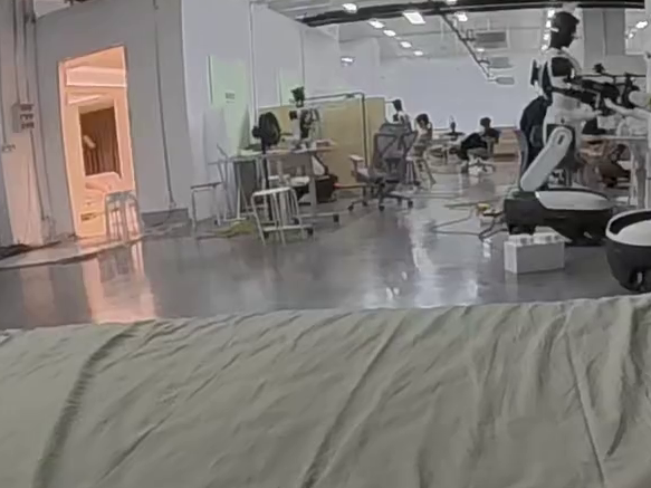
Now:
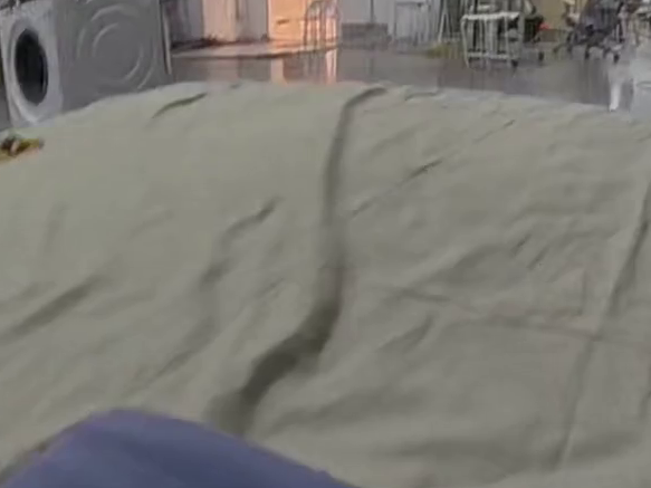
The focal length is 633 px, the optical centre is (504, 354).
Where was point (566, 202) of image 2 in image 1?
[244, 470]
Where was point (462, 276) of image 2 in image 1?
out of view
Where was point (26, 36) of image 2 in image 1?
out of view
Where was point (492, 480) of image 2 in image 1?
out of view
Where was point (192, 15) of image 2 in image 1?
out of view
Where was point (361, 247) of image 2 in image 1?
out of view
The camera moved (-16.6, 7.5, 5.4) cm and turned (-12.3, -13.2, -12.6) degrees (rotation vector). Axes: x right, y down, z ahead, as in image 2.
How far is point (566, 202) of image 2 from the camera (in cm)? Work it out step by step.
In image 1: (244, 470)
Lens distortion: too large to triangulate
Depth by eye: about 53.3 cm
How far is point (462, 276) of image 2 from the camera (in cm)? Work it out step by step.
In image 1: out of view, so can't triangulate
Depth by eye: about 39.8 cm
